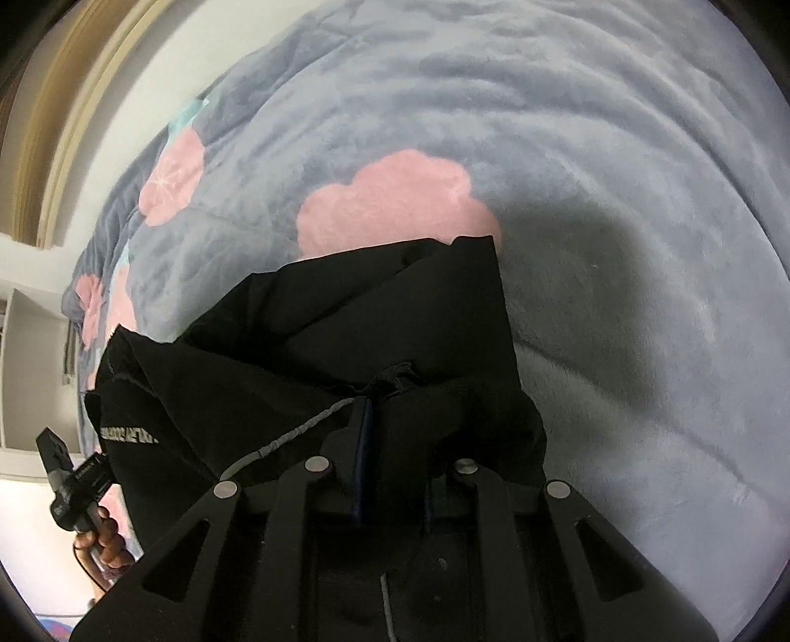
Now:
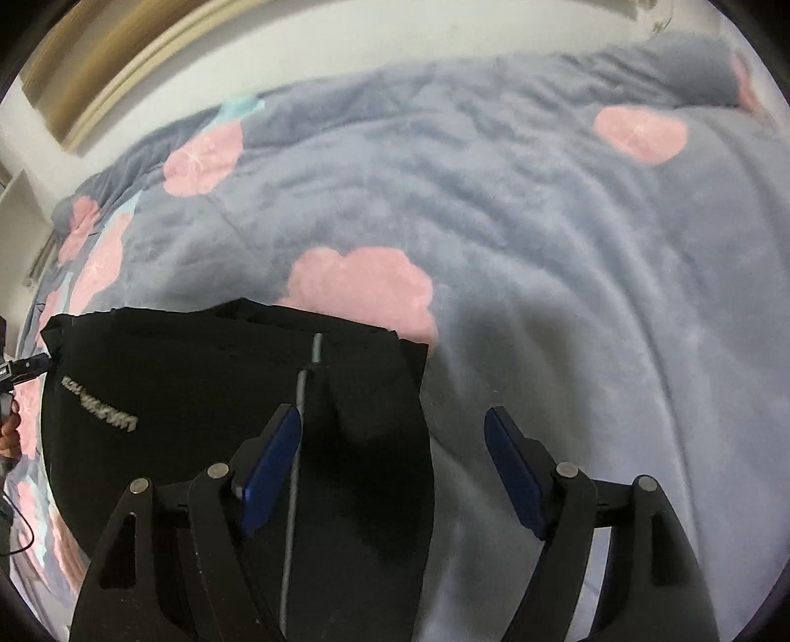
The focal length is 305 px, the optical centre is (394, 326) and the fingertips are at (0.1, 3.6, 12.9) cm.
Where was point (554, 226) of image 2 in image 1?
[568, 68]
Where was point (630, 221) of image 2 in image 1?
[642, 49]
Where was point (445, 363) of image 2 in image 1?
[521, 253]
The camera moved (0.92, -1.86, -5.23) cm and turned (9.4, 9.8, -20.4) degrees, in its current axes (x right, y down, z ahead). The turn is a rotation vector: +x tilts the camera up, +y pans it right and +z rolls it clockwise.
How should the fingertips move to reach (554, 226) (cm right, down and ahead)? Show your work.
Match in image 1: (568, 68)
Lens distortion: too large to triangulate
Depth ~ 22.1 cm
Right of the camera ~ 13.4 cm
Down from the camera ~ -8.4 cm
Offset = (right, down, depth) - fingertips = (13.4, -8.4, 22.1) - (0.1, 3.6, 12.9) = (13.3, -12.0, 9.2) cm
Between the fingers? no
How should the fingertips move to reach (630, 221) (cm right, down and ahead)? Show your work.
Match in image 1: (642, 49)
Lens distortion: too large to triangulate
Depth ~ 20.1 cm
Right of the camera ~ 21.3 cm
Down from the camera ~ -9.4 cm
Offset = (right, down, depth) - fingertips = (21.3, -9.4, 20.1) - (0.1, 3.6, 12.9) = (21.2, -13.0, 7.2) cm
Between the fingers? no
